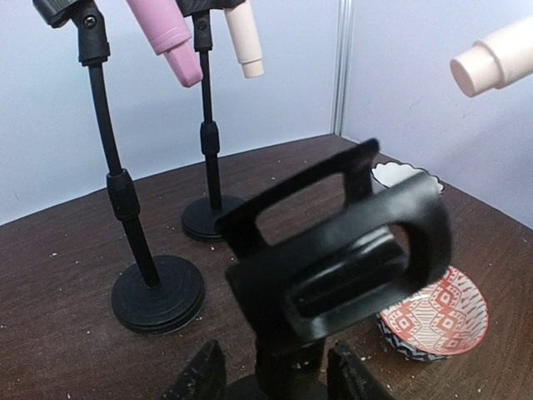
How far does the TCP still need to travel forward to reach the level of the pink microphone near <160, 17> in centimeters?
Approx. 13.7 cm
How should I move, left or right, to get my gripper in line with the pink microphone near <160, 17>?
Left
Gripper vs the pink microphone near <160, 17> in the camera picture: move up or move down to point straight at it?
Up
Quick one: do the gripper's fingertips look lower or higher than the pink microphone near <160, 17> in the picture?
Lower
